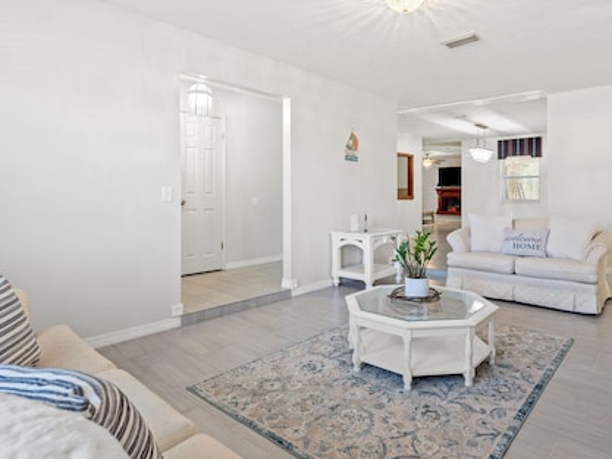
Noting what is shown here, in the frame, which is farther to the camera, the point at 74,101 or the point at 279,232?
the point at 279,232

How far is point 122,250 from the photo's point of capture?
329 centimetres

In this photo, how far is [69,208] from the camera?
3.03 meters

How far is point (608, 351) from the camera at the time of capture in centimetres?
262

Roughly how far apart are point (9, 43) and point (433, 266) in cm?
529

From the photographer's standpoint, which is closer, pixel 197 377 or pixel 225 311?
pixel 197 377

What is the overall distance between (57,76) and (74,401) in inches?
116

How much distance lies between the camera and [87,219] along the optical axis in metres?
3.11

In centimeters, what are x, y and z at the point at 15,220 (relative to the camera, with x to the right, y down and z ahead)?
(-185, -8, 285)

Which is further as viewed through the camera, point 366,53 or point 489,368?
point 366,53

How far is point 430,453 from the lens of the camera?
1744 mm

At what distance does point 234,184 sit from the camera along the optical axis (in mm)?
6142

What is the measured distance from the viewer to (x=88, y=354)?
6.31 ft

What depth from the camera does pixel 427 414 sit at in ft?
6.67

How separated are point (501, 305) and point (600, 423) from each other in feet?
6.90

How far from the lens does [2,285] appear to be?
5.75 ft

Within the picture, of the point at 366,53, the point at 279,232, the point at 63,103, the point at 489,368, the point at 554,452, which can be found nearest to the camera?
the point at 554,452

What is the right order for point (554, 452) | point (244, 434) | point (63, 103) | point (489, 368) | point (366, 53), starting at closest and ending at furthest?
point (554, 452), point (244, 434), point (489, 368), point (63, 103), point (366, 53)

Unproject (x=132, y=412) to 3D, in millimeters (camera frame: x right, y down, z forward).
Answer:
(-297, 321, 771)

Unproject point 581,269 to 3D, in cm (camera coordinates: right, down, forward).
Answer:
(263, 38, 339)

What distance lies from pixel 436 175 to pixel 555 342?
39.3ft

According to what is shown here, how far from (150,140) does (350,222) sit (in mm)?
2575

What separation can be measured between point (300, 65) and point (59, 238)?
275cm
